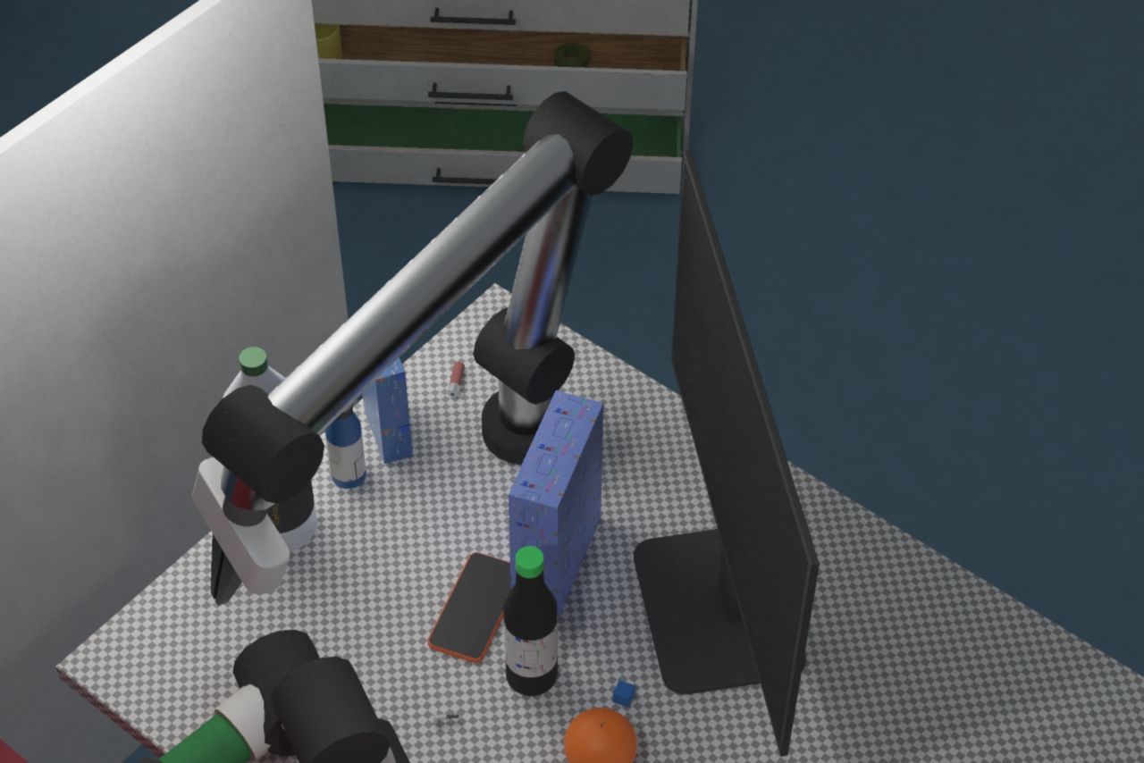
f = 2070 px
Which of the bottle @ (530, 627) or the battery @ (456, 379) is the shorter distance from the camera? bottle
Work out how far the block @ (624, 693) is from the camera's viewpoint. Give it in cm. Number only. 236
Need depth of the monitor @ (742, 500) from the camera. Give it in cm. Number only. 220
